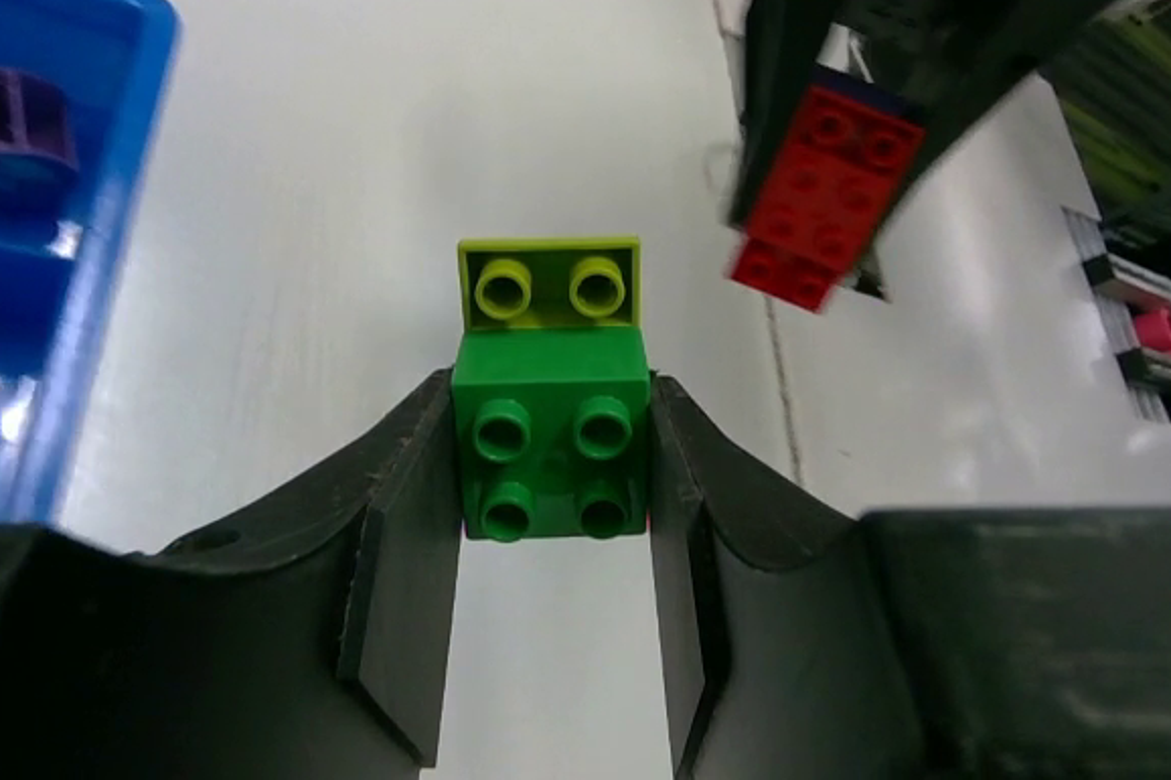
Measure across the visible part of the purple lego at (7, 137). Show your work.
Real span ~ 4.7 cm
Edges: (7, 69), (7, 209)
Span in pixels = 209 - 69 = 140 px
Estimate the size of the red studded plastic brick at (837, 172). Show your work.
Real span ~ 4.6 cm
Edges: (800, 255), (867, 107)
Span in pixels = sqrt((867 - 800)**2 + (255 - 107)**2) = 162 px
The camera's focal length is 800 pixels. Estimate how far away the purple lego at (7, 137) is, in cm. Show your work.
Distance = focal length * real span / span in pixels = 800 * 4.7 / 140 = 26.9 cm
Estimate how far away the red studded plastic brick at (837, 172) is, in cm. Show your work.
Distance = focal length * real span / span in pixels = 800 * 4.6 / 162 = 22.7 cm
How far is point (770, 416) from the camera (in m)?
0.476
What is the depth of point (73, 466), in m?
0.265
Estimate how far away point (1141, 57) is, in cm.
453.5
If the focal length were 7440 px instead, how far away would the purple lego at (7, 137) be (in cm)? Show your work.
Distance = focal length * real span / span in pixels = 7440 * 4.7 / 140 = 249.8 cm
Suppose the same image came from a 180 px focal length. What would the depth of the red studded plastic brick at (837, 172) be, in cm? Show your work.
Distance = focal length * real span / span in pixels = 180 * 4.6 / 162 = 5.1 cm
